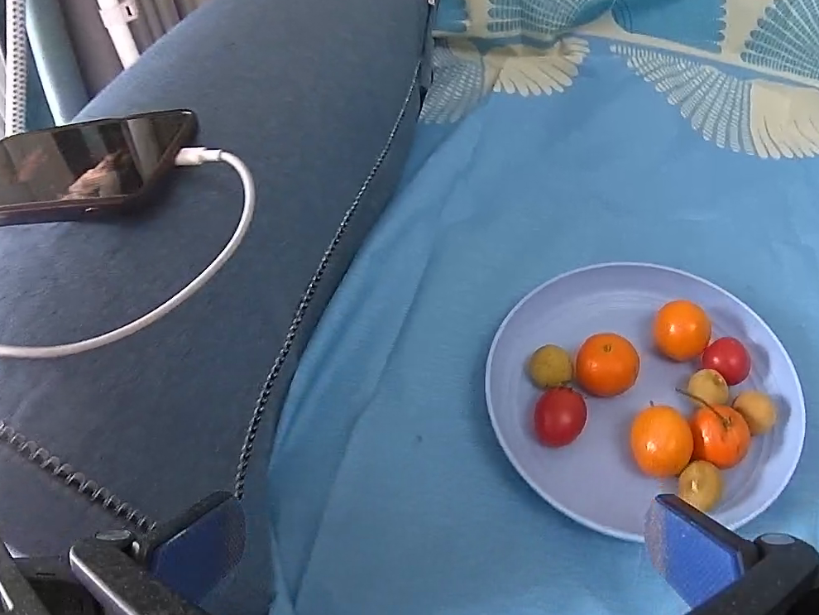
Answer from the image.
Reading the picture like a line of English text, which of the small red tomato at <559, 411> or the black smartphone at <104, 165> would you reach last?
The small red tomato
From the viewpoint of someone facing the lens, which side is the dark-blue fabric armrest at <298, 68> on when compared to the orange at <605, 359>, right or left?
Right
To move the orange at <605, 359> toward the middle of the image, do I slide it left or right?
Left
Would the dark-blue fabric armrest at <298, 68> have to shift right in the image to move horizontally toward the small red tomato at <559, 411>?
Yes
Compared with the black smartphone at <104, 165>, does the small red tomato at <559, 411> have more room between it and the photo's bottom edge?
No
